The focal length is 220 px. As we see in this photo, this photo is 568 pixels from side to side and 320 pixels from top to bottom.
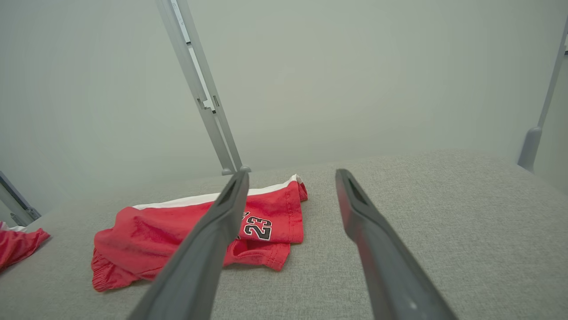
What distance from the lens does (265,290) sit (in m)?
0.228

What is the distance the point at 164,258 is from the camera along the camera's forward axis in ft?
0.803

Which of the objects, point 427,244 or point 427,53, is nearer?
point 427,244

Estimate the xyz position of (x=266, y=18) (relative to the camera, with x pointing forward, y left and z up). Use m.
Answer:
(0.585, 0.046, 0.379)

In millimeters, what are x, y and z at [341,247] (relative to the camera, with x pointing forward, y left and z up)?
(254, -67, -103)

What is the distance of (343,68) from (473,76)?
358 millimetres

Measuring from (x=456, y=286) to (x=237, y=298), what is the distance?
0.210 m

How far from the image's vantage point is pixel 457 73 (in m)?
0.590

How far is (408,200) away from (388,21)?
49.6cm

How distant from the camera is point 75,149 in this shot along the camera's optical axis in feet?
2.716

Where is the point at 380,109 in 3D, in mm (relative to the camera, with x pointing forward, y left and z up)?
(661, -294, 150)

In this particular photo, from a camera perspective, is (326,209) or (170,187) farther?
(170,187)

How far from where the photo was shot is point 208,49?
0.641 metres

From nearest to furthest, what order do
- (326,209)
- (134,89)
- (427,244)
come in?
(427,244), (326,209), (134,89)

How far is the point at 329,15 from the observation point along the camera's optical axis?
1.853 ft

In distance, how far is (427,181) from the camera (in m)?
0.332

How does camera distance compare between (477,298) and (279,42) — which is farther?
(279,42)

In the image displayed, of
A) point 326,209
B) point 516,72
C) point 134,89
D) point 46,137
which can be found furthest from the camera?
point 46,137

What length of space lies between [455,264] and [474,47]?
2.051 ft

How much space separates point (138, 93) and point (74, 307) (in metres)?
0.653

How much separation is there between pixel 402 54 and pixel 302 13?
0.291 meters

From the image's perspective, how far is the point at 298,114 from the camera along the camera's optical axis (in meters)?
0.699

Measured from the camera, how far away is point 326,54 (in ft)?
2.001
